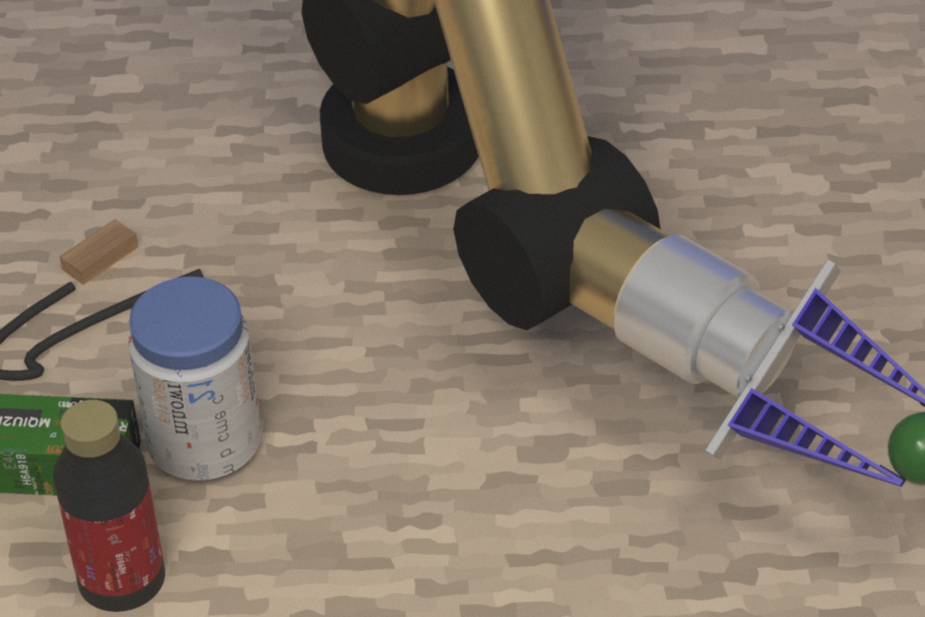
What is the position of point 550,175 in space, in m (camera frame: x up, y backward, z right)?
(0.077, -1.358, 0.051)

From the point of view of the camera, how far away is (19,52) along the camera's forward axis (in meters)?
1.692

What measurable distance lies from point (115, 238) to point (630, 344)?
379 millimetres

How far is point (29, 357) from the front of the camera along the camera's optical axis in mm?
1471

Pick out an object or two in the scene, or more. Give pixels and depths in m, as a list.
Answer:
- jar (194,378): 1.336 m
- block (99,251): 1.528 m

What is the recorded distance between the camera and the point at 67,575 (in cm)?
135.8

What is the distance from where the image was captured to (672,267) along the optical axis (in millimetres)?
1325

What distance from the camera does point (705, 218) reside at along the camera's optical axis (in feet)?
5.099

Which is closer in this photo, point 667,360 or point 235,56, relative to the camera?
point 667,360

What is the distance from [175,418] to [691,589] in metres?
0.313

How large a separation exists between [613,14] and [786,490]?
458mm

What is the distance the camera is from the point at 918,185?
5.157 ft

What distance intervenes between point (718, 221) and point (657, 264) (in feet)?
0.768

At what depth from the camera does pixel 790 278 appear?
151.3 cm

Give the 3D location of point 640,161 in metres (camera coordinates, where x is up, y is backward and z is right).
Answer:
(0.100, -1.595, 0.121)

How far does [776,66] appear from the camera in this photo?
1661 mm

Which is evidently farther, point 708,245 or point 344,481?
point 708,245

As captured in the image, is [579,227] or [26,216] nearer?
[579,227]
